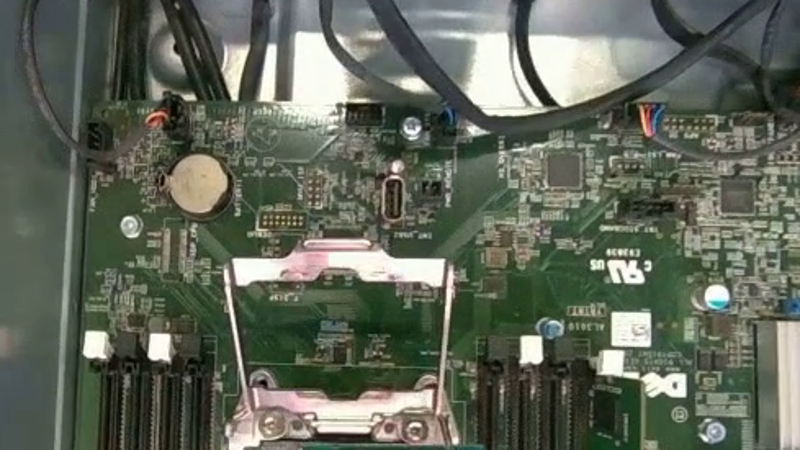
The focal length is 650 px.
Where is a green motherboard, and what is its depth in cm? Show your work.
Pixel: (622, 274)
Edge pixels: (89, 347), (760, 350)
Size in pixels = sqrt((760 - 89)^2 + (350 - 347)^2) = 671 px
Actual size: about 21.6 cm
Depth = focal length * actual size / size in pixels = 650 * 21.6 / 671 = 20.9 cm
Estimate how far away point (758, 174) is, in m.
0.216
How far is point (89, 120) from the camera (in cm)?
21.8
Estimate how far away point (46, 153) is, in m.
0.200
